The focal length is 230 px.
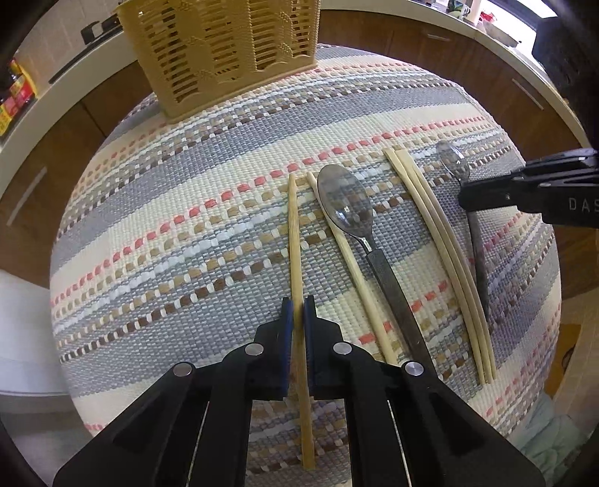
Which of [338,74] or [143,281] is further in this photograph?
[338,74]

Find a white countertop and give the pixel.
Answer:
[56, 93]

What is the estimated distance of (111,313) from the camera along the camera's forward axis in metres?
0.12

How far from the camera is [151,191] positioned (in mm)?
156

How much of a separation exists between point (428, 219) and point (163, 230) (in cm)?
19.2

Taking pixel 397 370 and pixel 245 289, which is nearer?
pixel 397 370

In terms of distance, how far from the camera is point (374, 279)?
0.447 feet

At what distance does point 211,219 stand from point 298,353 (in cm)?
10.2

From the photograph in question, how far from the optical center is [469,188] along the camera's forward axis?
0.396ft

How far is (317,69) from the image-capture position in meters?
0.21

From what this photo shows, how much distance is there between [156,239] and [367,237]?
0.15m

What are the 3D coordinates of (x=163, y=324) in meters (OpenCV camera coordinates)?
(-0.089, 0.050, 0.125)

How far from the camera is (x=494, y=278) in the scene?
0.444ft

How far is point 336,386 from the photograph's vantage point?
0.215 ft

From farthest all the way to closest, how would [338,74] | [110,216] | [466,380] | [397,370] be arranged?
[338,74], [110,216], [466,380], [397,370]

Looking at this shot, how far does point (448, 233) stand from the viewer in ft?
0.48

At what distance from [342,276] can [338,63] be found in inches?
10.35

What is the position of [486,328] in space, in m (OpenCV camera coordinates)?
(0.140, 0.060, 0.121)
